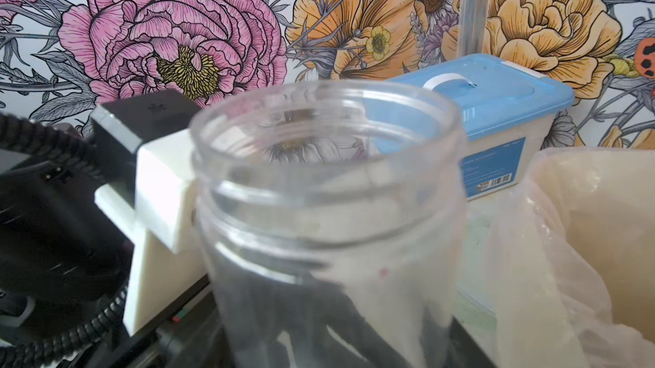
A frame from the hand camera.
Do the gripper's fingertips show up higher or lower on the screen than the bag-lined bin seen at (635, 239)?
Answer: lower
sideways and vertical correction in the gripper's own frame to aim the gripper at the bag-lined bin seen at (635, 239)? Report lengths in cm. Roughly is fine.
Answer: right: 26 centimetres, down: 9 centimetres
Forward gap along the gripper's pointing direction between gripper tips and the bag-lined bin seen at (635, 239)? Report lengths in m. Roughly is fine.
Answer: 0.13 metres
